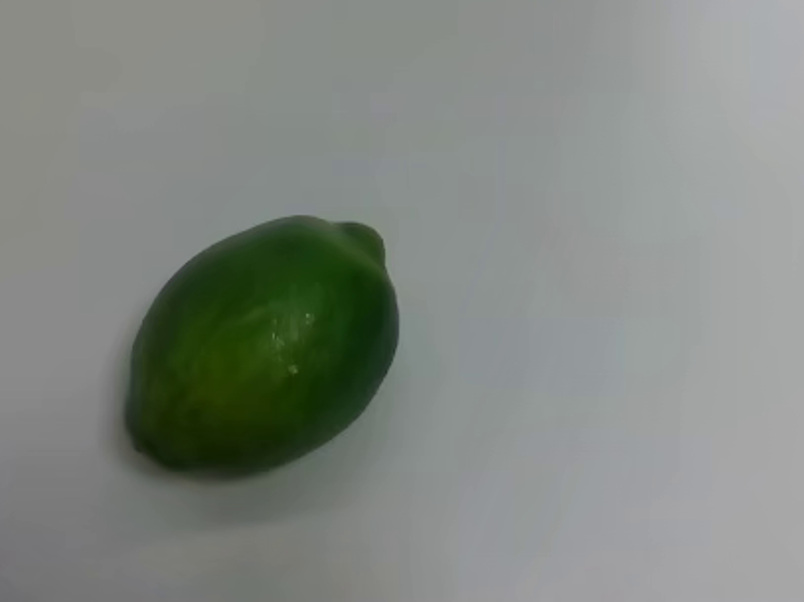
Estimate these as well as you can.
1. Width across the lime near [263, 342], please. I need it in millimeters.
Something like 76 mm.
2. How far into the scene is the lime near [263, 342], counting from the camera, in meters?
About 0.33 m.
